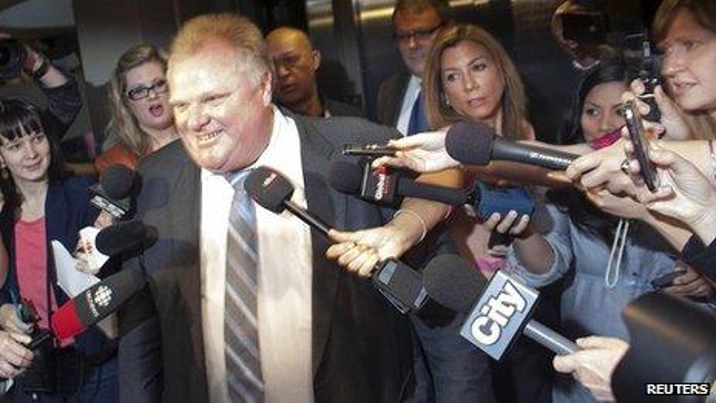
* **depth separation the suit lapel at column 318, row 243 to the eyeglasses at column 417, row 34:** 0.99 m
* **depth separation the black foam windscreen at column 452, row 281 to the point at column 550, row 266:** 0.40 m
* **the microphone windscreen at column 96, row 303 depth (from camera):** 1.74 m
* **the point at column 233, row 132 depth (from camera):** 1.86 m
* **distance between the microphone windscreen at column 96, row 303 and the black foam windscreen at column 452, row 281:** 0.53 m
